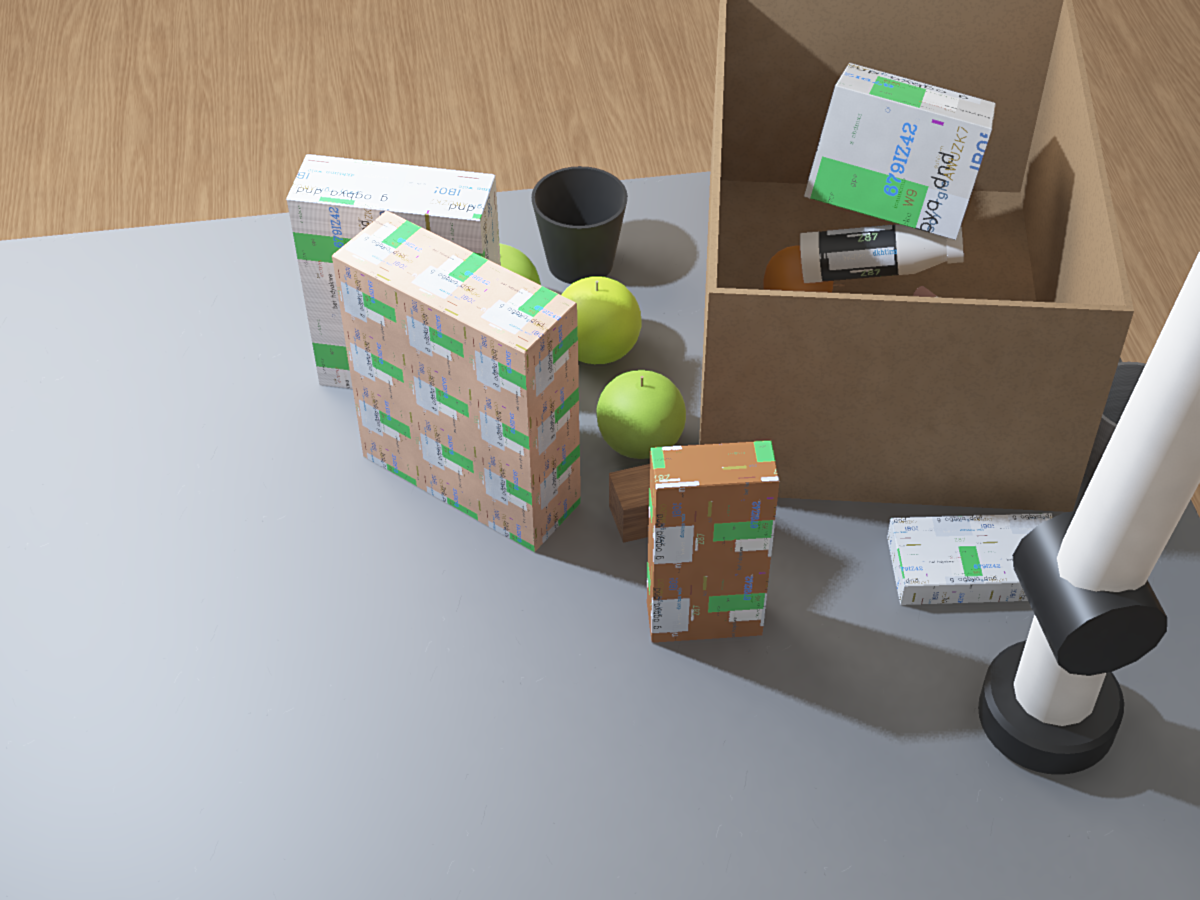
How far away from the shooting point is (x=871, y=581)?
134.5cm

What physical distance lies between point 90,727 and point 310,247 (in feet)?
1.321

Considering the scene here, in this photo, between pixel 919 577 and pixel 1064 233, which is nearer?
pixel 919 577

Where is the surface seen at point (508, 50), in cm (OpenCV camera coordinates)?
(-15.3, -66.8, 291.0)

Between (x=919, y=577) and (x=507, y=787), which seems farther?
(x=919, y=577)

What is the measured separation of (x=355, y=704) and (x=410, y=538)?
0.159 metres

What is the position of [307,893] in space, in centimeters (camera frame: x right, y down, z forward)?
(-19.7, 29.8, 116.9)

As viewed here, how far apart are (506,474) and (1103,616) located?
45.4 centimetres

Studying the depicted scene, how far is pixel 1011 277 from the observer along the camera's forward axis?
5.163ft

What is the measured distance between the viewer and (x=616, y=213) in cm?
152.0

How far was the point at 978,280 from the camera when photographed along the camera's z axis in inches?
61.86

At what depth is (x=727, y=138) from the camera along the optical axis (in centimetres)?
163.0

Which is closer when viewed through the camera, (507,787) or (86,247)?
(507,787)

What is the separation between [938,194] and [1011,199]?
10.58 inches

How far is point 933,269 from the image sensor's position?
1.581 m

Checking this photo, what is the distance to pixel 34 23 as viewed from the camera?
2.967 m

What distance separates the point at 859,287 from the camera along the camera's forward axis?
5.136ft
